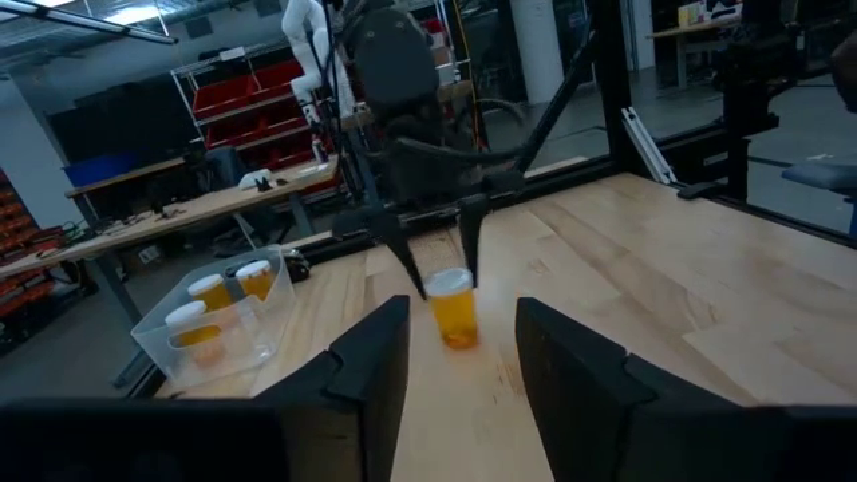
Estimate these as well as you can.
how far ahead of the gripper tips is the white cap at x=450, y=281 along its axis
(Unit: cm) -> 26.8 cm.
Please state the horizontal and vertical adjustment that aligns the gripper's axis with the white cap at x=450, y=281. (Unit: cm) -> 0.6 cm right, then 11.3 cm down.
